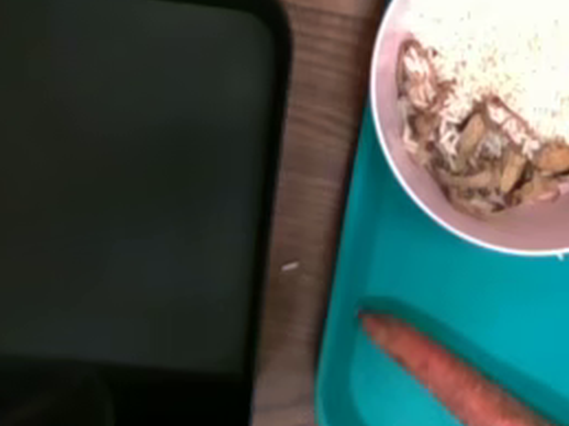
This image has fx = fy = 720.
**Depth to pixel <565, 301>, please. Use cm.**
About 29.1 centimetres.

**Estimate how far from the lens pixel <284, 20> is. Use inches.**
About 11.1 inches.

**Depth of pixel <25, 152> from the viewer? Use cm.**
About 30.3 centimetres.

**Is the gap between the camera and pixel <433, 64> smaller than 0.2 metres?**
No.

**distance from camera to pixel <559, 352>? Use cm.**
About 29.5 centimetres.

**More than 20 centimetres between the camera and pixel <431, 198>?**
Yes.

